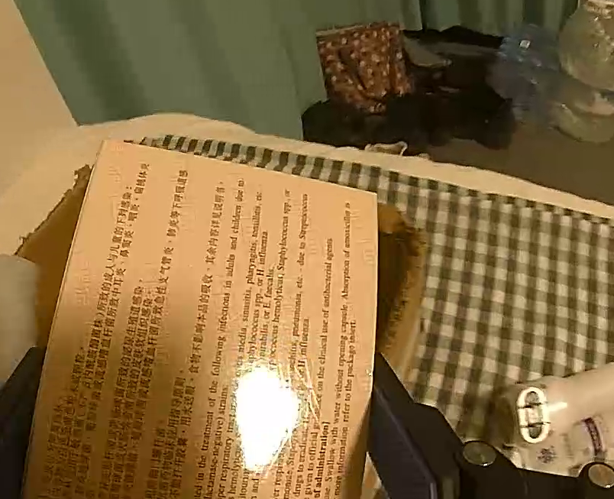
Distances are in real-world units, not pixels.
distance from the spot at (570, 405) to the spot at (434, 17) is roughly 1.91 m
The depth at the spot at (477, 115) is 1.37 m.
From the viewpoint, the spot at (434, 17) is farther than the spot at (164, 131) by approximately 1.27 m.
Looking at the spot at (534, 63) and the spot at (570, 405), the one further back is the spot at (534, 63).
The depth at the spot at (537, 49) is 1.30 m.
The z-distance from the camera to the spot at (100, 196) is 0.09 m.
